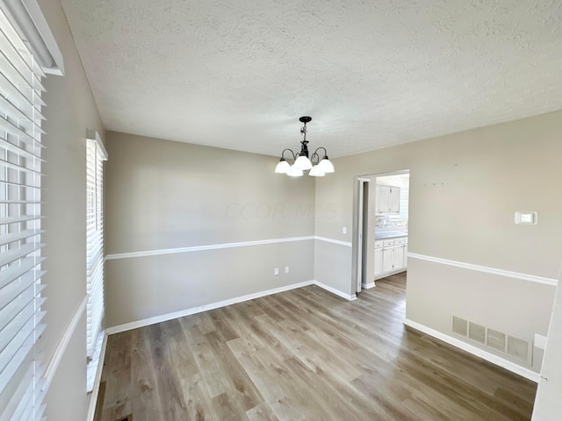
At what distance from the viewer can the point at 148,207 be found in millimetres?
2912

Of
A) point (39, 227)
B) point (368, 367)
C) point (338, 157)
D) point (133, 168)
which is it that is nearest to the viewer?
point (39, 227)

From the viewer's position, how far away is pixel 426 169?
112 inches

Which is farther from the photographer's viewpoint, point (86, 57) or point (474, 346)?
point (474, 346)

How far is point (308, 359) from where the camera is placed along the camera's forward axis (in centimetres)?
235

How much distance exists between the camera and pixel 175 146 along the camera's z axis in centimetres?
305

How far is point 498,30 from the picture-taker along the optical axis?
3.55 ft

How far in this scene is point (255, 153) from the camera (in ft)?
12.2

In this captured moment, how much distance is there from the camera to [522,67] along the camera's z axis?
1356mm

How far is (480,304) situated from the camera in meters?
2.42

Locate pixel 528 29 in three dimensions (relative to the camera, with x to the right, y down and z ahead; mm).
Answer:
(1186, -870, 1072)

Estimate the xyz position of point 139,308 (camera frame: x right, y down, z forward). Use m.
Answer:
(-1.83, 1.26, 2.88)

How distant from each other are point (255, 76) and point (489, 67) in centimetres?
144

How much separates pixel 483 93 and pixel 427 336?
107 inches

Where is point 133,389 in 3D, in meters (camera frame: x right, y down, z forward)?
(-1.29, 1.57, 1.95)

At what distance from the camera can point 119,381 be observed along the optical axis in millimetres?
2025

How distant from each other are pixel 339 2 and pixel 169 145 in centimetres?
271

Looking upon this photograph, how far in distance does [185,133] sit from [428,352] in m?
3.78

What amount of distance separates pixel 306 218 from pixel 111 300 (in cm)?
321

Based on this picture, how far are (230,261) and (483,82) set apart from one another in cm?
343

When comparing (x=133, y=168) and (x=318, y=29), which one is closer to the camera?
(x=318, y=29)

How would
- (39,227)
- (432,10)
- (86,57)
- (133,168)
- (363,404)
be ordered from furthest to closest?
(133,168) → (363,404) → (86,57) → (432,10) → (39,227)

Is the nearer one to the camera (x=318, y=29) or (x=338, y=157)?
(x=318, y=29)
